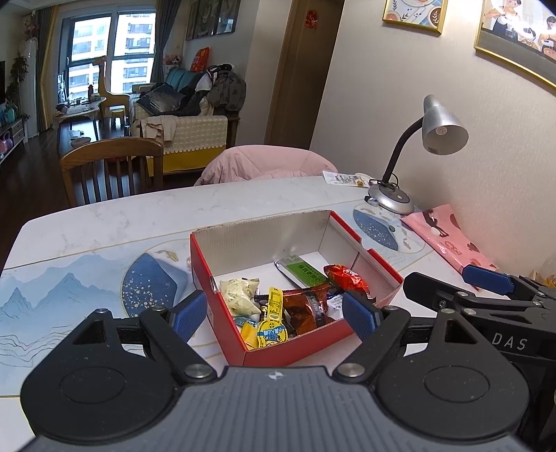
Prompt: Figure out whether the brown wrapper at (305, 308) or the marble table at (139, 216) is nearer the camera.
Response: brown wrapper

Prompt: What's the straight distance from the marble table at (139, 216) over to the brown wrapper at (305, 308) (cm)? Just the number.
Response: 43.3

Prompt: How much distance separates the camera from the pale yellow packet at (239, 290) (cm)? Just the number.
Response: 38.7

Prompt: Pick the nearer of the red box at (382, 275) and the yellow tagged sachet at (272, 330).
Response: yellow tagged sachet

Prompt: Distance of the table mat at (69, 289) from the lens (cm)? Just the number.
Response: 35.2

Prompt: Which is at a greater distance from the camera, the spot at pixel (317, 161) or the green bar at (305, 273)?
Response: spot at pixel (317, 161)

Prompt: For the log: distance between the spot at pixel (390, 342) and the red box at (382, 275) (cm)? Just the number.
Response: 37.4

